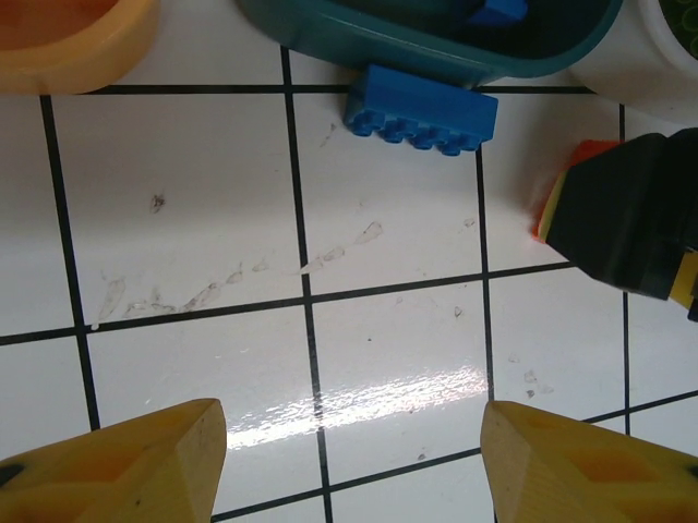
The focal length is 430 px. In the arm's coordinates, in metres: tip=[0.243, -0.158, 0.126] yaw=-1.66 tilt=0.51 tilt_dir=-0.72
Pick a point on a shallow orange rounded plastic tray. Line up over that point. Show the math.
Shallow orange rounded plastic tray: pixel (61, 46)
Going straight down, the gripper lands at: (273, 322)
Gap right in the picture: about -0.068 m
Gap up in the picture: about 0.093 m
Picture right, in the arm's axes = (cos(yaw), sin(yaw)) = (cos(-1.66), sin(-1.66)) = (-0.089, -0.996)
Picture up, in the arm's axes = (-sin(yaw), cos(yaw)) = (0.996, -0.089)
Move = gap right * picture right + gap up * picture up = -0.068 * (-0.089, -0.996) + 0.093 * (0.996, -0.089) = (0.099, 0.059) m
New position = tip + move = (0.243, -0.158) + (0.099, 0.059) = (0.342, -0.099) m
Distance to move = sqrt(0.099^2 + 0.059^2) = 0.115 m
Lined up before moving (within 0.02 m)? 0.115 >= 0.02, so no
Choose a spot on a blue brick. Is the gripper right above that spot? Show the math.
Blue brick: pixel (394, 104)
Going straight down, the gripper lands at: (273, 322)
Gap right in the picture: about 0.046 m
Gap up in the picture: about 0.098 m
Picture right, in the arm's axes = (cos(yaw), sin(yaw)) = (cos(-1.66), sin(-1.66)) = (-0.089, -0.996)
Picture up, in the arm's axes = (-sin(yaw), cos(yaw)) = (0.996, -0.089)
Move = gap right * picture right + gap up * picture up = 0.046 * (-0.089, -0.996) + 0.098 * (0.996, -0.089) = (0.094, -0.055) m
New position = tip + move = (0.243, -0.158) + (0.094, -0.055) = (0.337, -0.213) m
Distance to move = sqrt(0.094^2 + (-0.055)^2) = 0.109 m
Lined up (within 0.02 m)? 0.109 >= 0.02, so no
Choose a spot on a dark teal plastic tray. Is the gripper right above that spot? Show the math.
Dark teal plastic tray: pixel (408, 35)
Going straight down, the gripper lands at: (273, 322)
Gap right in the picture: about 0.035 m
Gap up in the picture: about 0.108 m
Picture right, in the arm's axes = (cos(yaw), sin(yaw)) = (cos(-1.66), sin(-1.66)) = (-0.089, -0.996)
Picture up, in the arm's axes = (-sin(yaw), cos(yaw)) = (0.996, -0.089)
Move = gap right * picture right + gap up * picture up = 0.035 * (-0.089, -0.996) + 0.108 * (0.996, -0.089) = (0.104, -0.044) m
New position = tip + move = (0.243, -0.158) + (0.104, -0.044) = (0.347, -0.202) m
Distance to move = sqrt(0.104^2 + (-0.044)^2) = 0.113 m
Lined up (within 0.02 m)? 0.113 >= 0.02, so no
